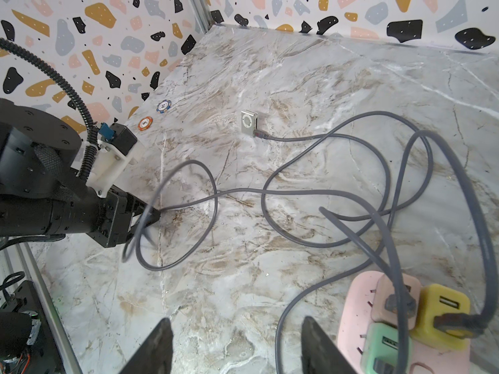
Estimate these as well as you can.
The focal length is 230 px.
The pink power strip at [353, 307], left of the hand or right of it? Right
Compute the depth of the pink power strip at [353, 307] in camera coordinates. Don't use digits. Twenty-three centimetres
